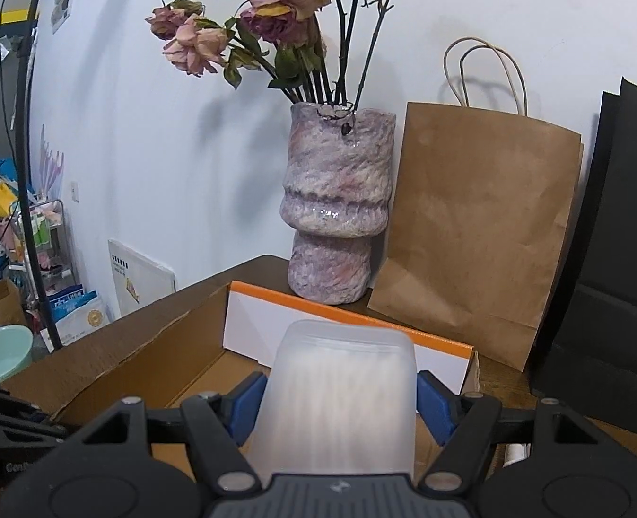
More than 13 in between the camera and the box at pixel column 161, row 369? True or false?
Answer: False
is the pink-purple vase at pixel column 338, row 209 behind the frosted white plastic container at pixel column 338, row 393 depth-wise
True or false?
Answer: True
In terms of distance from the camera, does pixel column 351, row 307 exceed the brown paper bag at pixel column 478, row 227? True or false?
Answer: True
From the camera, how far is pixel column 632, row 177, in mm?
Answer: The camera is 211 mm from pixel column 632, row 177.
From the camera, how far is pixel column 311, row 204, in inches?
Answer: Pixel column 311, row 204 sits about 15.5 in away.
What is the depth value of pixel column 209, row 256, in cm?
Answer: It's 74.7 cm away.
